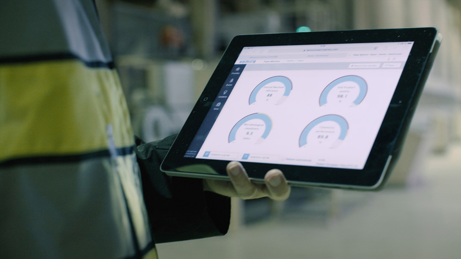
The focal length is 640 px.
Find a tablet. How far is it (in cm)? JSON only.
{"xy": [308, 108], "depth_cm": 55.3}
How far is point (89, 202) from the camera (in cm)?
49.0
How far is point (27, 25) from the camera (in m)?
0.485
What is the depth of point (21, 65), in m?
0.482
